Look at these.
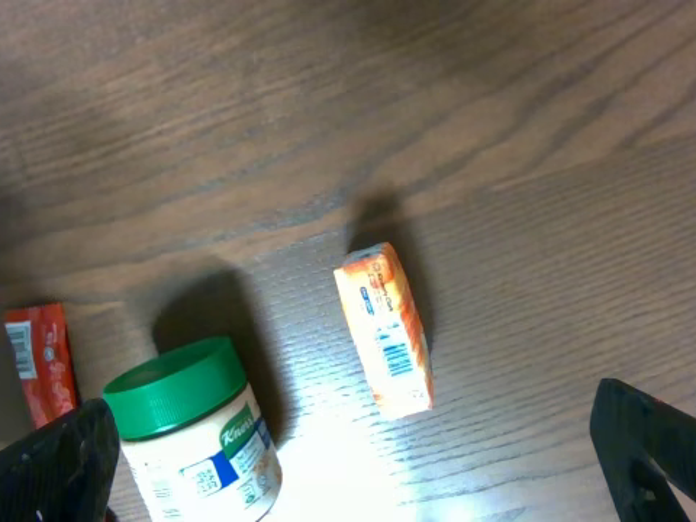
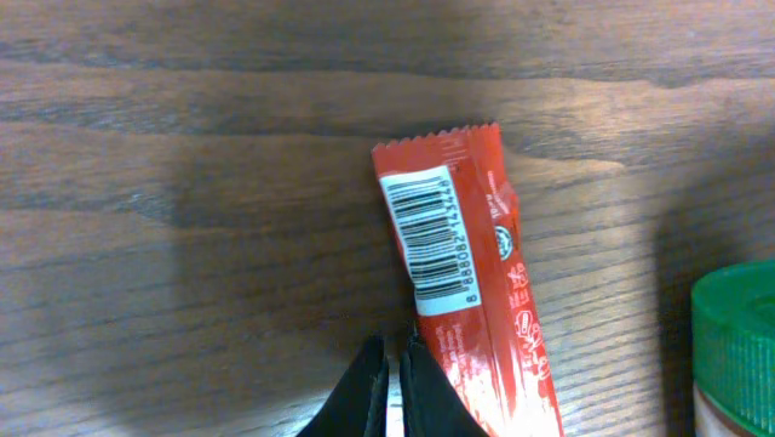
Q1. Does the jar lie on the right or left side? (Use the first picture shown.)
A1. left

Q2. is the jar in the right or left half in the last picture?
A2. right

